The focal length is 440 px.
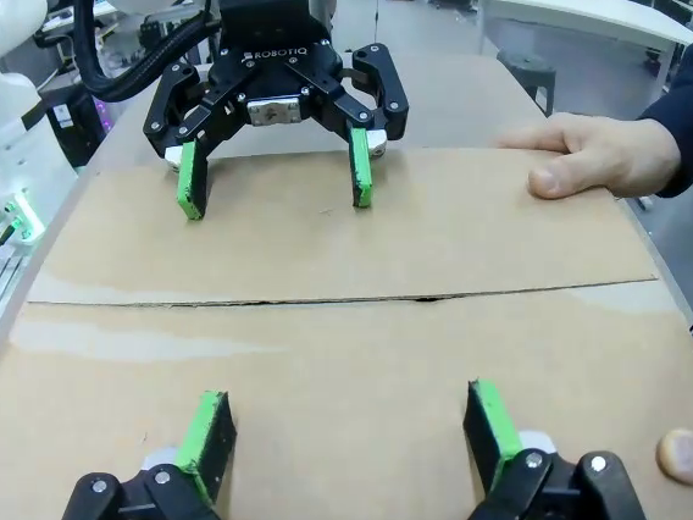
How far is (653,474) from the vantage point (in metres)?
0.12

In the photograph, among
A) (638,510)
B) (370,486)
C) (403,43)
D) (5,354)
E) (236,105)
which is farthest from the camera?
(403,43)

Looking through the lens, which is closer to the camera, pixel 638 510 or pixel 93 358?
pixel 638 510

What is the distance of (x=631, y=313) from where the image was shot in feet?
0.54

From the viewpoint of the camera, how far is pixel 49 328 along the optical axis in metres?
0.16

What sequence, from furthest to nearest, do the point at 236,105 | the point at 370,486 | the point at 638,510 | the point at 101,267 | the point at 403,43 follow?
the point at 403,43, the point at 236,105, the point at 101,267, the point at 370,486, the point at 638,510

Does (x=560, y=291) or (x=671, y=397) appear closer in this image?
(x=671, y=397)

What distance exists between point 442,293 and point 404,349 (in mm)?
41

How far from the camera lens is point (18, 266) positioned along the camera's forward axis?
545mm

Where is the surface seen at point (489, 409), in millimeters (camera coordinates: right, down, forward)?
(41, 42, 116)

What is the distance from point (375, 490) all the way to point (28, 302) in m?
0.18

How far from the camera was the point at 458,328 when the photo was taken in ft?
0.57

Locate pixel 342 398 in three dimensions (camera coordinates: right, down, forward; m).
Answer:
(-0.001, 0.047, 0.146)

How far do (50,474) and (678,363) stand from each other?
0.824 feet

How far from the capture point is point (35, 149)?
1.683ft

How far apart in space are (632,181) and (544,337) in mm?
164

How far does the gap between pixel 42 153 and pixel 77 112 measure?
1.37 meters

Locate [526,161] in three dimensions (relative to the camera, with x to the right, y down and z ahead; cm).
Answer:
(11.7, -6.4, 26.7)

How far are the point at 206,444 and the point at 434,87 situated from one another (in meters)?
0.58

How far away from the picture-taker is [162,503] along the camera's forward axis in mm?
86

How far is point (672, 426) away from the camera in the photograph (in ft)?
0.42

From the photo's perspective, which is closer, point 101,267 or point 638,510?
point 638,510

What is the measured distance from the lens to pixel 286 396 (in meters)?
0.15
